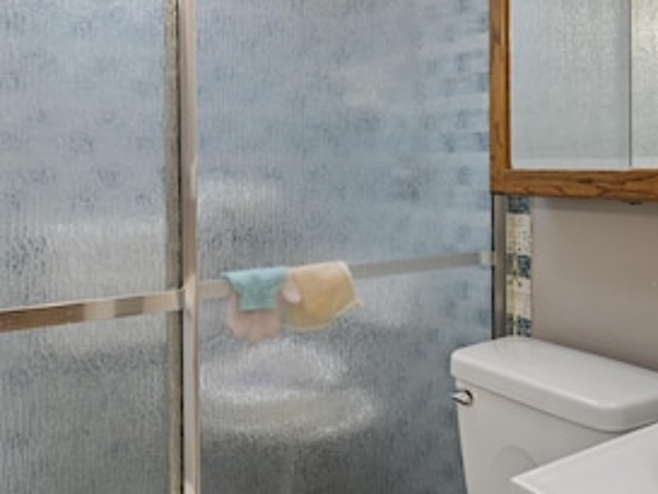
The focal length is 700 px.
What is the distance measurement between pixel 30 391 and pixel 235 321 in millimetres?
336

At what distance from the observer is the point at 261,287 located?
1.44 meters

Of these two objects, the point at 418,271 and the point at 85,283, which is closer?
the point at 85,283

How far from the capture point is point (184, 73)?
133 cm

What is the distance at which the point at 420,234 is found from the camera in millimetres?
1634

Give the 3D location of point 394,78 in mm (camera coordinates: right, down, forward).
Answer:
(148, -379, 1556)

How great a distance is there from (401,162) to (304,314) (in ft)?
1.29

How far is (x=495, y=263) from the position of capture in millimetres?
1736

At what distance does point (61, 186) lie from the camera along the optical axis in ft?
4.21

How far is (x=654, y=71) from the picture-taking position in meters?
1.23

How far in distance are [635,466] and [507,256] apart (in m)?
0.87

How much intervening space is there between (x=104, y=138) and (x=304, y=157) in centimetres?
37

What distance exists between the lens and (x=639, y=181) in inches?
48.3

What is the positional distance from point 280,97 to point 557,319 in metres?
0.80

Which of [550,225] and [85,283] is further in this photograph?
[550,225]

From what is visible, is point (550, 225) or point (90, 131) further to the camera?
point (550, 225)

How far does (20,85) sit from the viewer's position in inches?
48.8

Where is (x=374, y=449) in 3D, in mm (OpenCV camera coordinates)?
(117, 454, 1658)

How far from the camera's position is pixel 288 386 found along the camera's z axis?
1535 mm

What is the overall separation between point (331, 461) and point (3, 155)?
0.87 meters

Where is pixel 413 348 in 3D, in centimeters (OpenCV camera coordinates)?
(21, 23, 167)
